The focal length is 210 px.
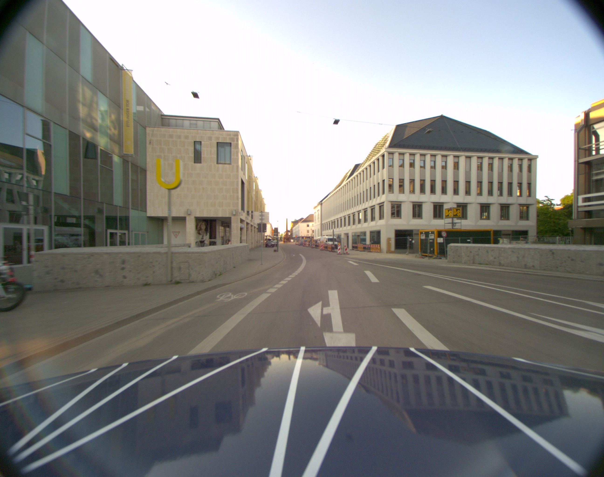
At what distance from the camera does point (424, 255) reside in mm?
22349

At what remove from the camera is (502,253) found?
11.8m

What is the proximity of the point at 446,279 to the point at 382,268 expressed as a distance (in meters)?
3.78

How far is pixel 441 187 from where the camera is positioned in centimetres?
2738

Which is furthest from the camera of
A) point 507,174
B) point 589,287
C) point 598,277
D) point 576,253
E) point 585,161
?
point 507,174

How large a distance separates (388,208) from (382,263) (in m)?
13.6

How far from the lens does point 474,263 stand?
13443 millimetres

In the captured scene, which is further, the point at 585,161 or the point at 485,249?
the point at 585,161

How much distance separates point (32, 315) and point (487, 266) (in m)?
18.9

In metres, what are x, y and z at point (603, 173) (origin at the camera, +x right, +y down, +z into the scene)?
(26.43, -5.88, 18.67)

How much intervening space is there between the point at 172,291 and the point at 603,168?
34.2 meters

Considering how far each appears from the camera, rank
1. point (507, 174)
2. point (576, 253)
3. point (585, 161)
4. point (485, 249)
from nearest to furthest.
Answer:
point (576, 253), point (485, 249), point (585, 161), point (507, 174)

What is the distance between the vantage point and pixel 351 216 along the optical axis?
128 feet

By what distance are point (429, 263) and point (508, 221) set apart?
22.4 m

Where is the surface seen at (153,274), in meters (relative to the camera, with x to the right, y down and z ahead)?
(-5.06, 1.15, 7.16)

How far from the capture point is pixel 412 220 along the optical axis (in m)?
27.2

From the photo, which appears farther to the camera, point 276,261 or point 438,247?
point 438,247

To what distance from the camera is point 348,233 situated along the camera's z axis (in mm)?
41784

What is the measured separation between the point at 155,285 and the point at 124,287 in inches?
37.9

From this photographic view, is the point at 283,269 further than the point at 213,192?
No

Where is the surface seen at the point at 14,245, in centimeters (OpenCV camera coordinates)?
(-3952, 67, 2905)

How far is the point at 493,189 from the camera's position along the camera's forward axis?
2842 cm

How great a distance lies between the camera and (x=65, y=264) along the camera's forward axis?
270 inches
